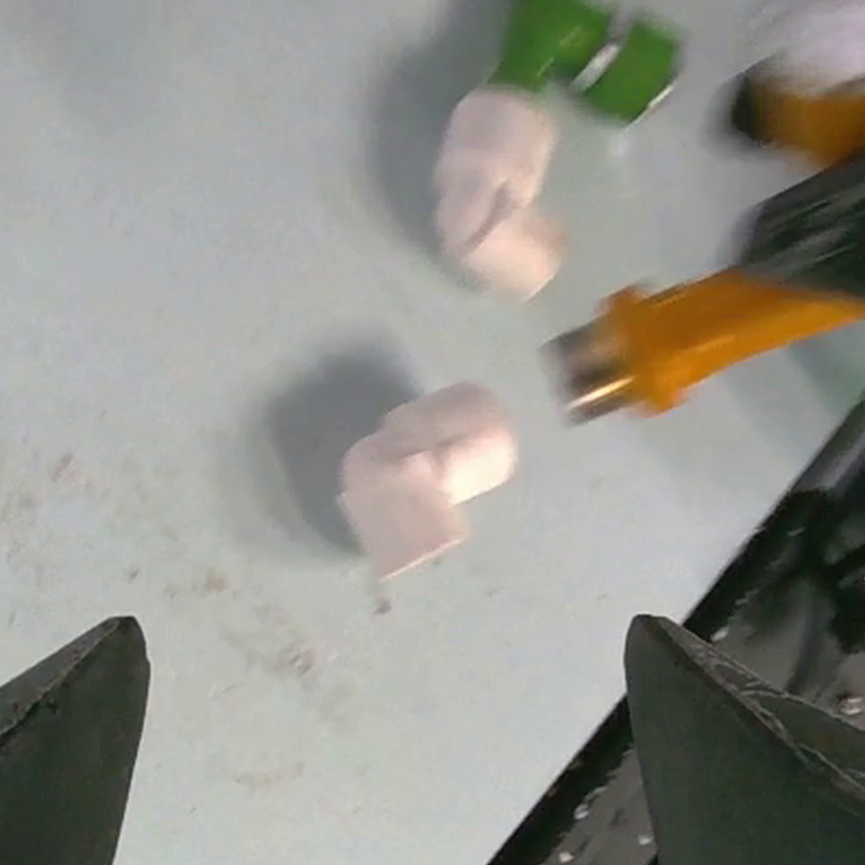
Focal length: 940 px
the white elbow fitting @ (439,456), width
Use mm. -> 62
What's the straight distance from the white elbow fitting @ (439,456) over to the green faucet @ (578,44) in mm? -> 177
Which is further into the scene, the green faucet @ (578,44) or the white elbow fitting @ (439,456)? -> green faucet
